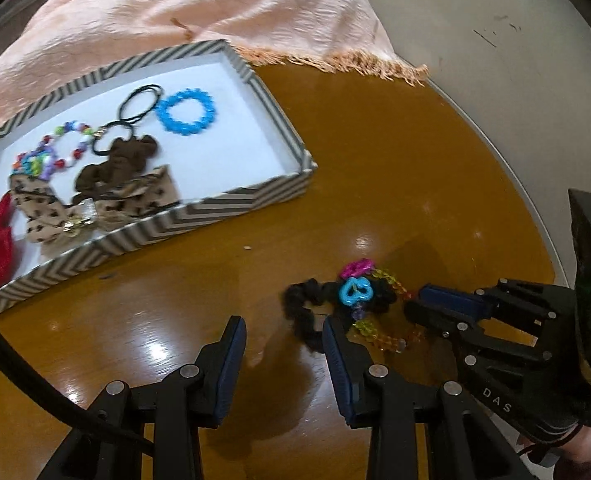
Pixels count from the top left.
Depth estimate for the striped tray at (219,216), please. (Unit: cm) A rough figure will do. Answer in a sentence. I'd estimate 16cm.
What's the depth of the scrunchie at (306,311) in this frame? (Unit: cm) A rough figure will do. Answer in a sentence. I'd say 15cm.
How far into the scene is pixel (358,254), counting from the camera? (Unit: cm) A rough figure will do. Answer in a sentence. That's 19cm.
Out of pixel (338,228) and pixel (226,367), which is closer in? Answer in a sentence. Pixel (226,367) is closest.
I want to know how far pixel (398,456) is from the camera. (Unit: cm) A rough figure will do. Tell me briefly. Roughly 4cm.
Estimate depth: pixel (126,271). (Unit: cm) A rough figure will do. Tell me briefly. Close to 14cm.
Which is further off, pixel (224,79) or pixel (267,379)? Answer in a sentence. That's pixel (224,79).
